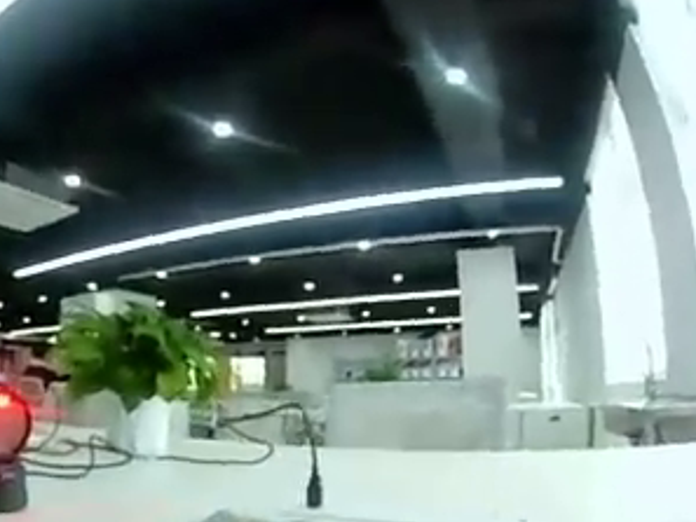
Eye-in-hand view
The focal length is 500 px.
### Distance of the point at (15,333) from the lens?
~451 cm

### Is the point at (90,97) or the point at (134,141) the nearer one?
the point at (90,97)

### Estimate the camera's range to the point at (453,143).
~374 cm

### Can you measure the point at (212,246) to the point at (134,141)?
~183 cm

### Judging by depth only, is the point at (244,148) nearer to the viewer than the point at (284,363)?
yes

